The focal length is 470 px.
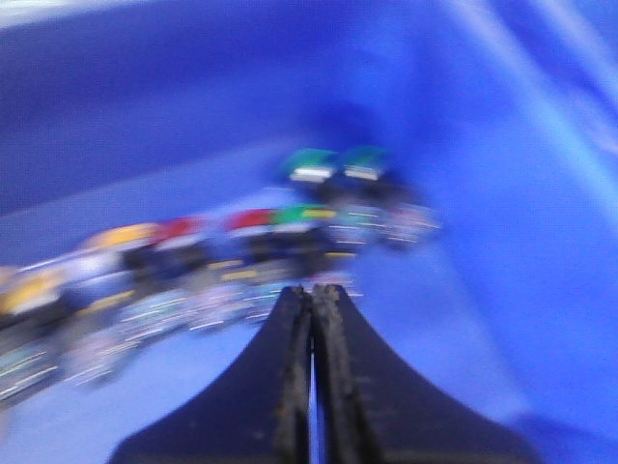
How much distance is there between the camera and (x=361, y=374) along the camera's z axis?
0.076m

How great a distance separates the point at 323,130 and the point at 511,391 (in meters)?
0.245

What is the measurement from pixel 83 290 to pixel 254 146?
166 millimetres

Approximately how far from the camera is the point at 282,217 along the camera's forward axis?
338 mm

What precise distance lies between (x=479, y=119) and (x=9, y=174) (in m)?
0.295

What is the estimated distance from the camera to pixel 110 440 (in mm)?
296

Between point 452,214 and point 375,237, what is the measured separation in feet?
0.197

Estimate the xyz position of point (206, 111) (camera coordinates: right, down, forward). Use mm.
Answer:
(-71, -68, 327)

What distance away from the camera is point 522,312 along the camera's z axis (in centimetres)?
30.7

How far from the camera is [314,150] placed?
367 millimetres

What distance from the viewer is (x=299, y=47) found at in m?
0.312

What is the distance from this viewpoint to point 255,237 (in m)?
0.333

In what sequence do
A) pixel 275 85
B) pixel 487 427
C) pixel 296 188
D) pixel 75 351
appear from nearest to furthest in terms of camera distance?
pixel 487 427 → pixel 75 351 → pixel 275 85 → pixel 296 188

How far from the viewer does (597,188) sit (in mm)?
222

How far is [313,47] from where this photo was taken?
1.041 ft

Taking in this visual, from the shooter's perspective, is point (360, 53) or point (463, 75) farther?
point (360, 53)

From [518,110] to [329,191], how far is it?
0.476 ft

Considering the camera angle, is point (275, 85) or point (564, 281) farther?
point (275, 85)

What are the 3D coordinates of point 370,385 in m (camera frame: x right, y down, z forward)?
(0.009, 0.026, 0.072)

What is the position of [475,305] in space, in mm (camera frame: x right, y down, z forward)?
(123, 71, 354)

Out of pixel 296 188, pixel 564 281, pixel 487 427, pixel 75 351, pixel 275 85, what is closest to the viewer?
pixel 487 427

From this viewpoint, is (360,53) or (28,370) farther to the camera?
(360,53)
